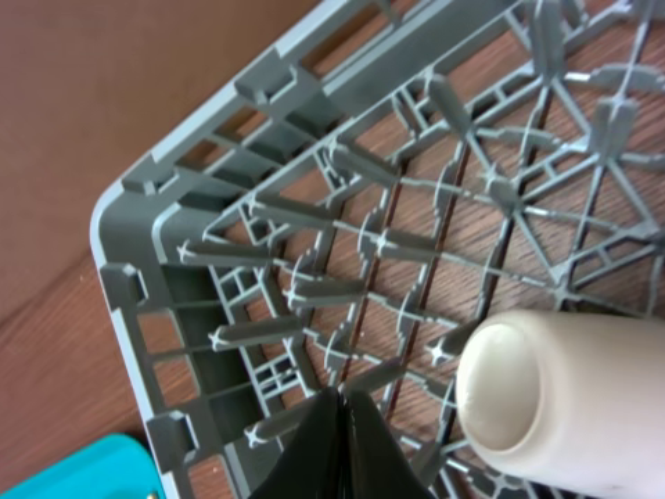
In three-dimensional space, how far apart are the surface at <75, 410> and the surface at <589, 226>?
About 46.3 cm

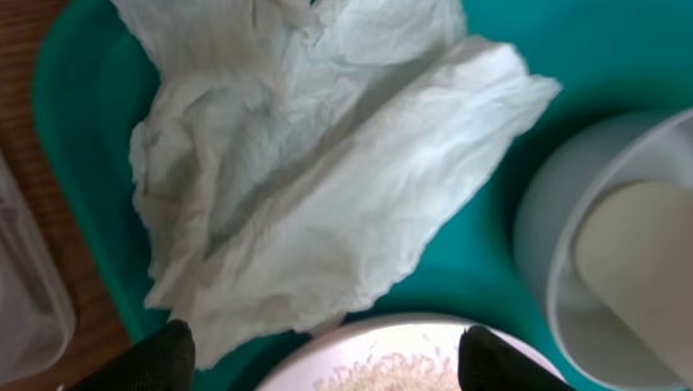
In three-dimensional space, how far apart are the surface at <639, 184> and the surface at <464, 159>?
About 9.3 cm

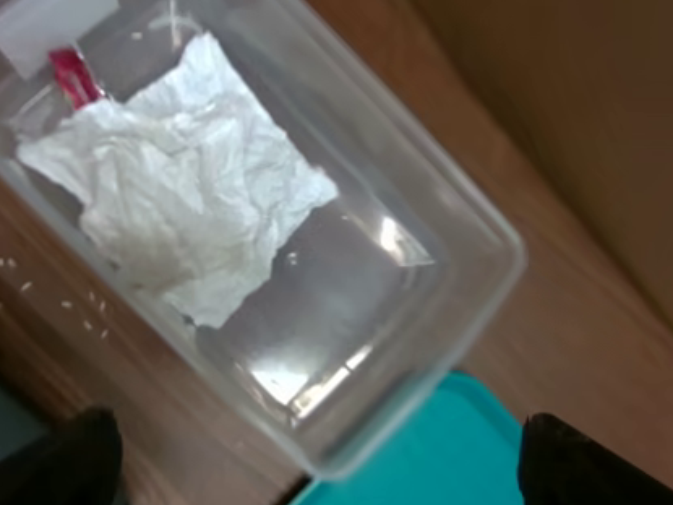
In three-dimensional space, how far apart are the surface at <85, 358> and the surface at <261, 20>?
About 25.5 cm

